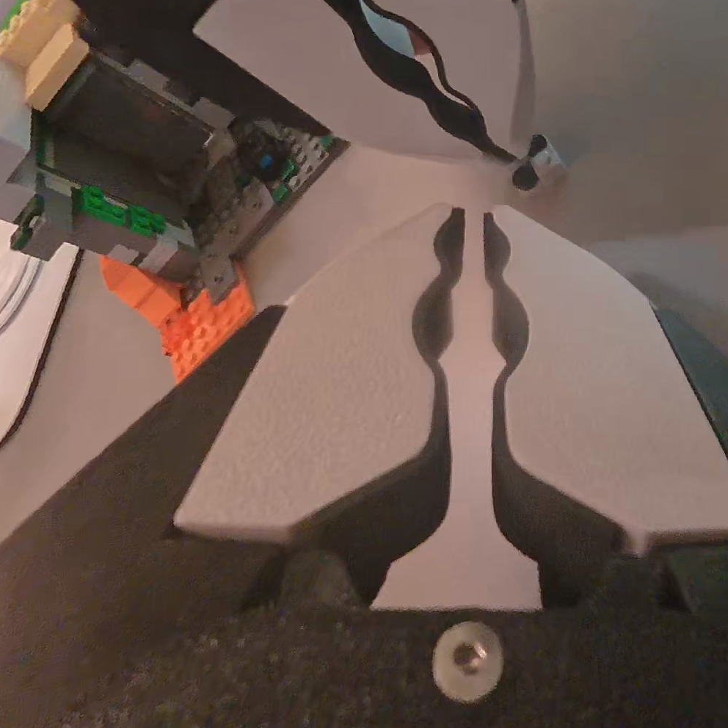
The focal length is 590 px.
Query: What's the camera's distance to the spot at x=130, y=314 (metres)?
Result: 0.332 m.
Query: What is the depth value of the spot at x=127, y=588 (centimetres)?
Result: It's about 6.8 cm away.
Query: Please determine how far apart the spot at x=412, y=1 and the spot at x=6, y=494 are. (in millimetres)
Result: Best guess: 335 mm.
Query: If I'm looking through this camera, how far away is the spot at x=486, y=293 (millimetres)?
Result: I'd say 177 mm.
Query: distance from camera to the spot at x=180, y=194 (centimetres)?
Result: Its depth is about 31.2 cm.
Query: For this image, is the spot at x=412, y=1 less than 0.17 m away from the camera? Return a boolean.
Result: True
